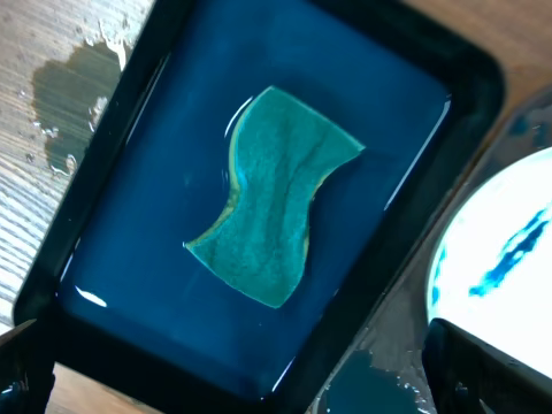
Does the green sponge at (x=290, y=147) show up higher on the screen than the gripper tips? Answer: yes
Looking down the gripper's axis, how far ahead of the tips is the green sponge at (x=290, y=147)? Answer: 131 millimeters
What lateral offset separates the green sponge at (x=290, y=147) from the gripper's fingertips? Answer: right: 30 millimeters
